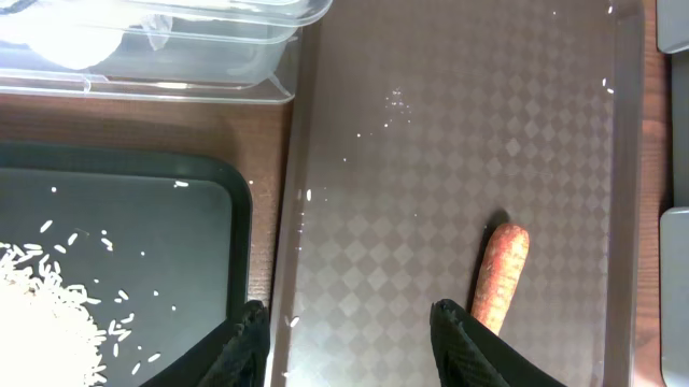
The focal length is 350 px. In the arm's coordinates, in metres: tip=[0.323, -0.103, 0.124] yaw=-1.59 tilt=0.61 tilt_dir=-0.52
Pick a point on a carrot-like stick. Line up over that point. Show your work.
Carrot-like stick: pixel (508, 243)
Spot straight below the gripper: (278, 260)
Gap right in the image ≈ 0.156 m
Gap up in the image ≈ 0.011 m
Image right, in the arm's axes = (cos(yaw), sin(yaw)) = (cos(-1.59), sin(-1.59)) = (-0.019, -1.000)
Image up, in the arm's axes = (-sin(yaw), cos(yaw)) = (1.000, -0.019)
Move = gap right · image right + gap up · image up = 0.156 · (-0.019, -1.000) + 0.011 · (1.000, -0.019) = (0.008, -0.156) m
New position = tip + move = (0.323, -0.103) + (0.008, -0.156) = (0.331, -0.259) m
Length of the move = √(0.008² + (-0.156)²) = 0.156 m
Lined up already (within 0.02 m)? 0.156 ≥ 0.02, so no
